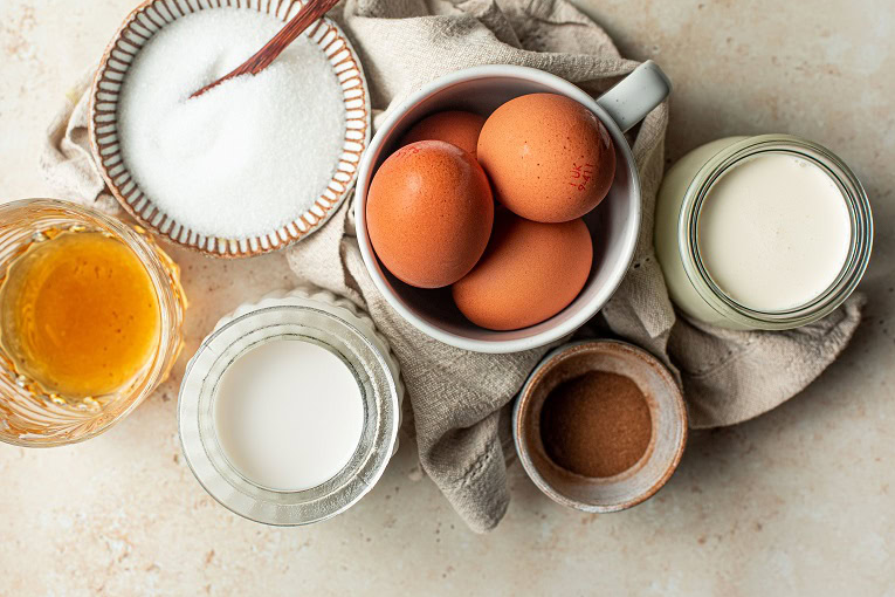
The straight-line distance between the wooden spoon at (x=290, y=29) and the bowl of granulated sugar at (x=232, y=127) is 5 cm.
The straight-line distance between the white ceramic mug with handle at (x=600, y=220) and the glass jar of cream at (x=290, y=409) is 15 cm.
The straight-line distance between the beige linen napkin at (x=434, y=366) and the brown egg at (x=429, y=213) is 11 cm.
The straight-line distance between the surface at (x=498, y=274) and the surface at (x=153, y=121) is 17 cm.
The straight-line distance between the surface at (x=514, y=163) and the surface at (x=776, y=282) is 13 cm.
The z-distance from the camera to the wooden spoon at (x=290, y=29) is 42 cm.
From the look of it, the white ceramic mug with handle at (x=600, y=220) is 40 cm from the camera.
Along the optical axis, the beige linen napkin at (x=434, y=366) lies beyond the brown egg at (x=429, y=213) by 9 cm.
